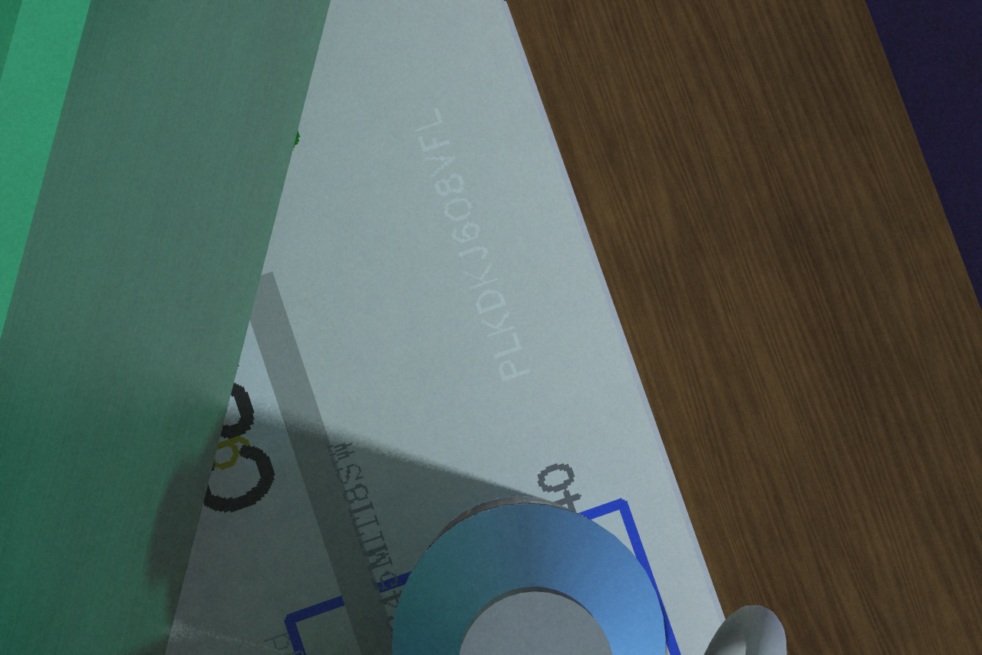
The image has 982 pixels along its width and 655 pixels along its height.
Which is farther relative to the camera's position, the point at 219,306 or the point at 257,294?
the point at 257,294

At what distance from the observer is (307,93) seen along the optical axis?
0.473 meters

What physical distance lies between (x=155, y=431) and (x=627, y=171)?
0.811 meters

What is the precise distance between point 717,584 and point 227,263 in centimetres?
77.6

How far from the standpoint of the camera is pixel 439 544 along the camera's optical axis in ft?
1.140

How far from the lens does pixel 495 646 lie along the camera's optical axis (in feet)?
0.981

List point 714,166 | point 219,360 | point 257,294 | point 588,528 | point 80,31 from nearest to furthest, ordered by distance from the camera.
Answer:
point 80,31
point 588,528
point 219,360
point 257,294
point 714,166

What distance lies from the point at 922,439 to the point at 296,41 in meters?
0.806

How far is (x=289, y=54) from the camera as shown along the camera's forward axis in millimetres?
430

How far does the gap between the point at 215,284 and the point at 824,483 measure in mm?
801

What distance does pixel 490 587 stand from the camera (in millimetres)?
323

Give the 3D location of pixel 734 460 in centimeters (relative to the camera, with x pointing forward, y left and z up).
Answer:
(113.3, -17.7, -9.6)

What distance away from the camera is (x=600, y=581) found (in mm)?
331

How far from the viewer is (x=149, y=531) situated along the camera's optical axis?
39.5 cm

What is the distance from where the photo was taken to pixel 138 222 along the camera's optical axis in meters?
0.312

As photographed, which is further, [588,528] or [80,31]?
[588,528]

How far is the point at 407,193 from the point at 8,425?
0.225 metres

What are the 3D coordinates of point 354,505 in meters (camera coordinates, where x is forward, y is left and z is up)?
(0.462, 0.040, -0.053)

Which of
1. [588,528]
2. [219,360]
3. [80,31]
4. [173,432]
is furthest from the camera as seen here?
[219,360]

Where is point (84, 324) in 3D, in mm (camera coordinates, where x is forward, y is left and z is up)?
(291, 76, 1)

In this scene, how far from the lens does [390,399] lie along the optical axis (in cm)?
46.5

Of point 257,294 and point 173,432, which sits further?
point 257,294
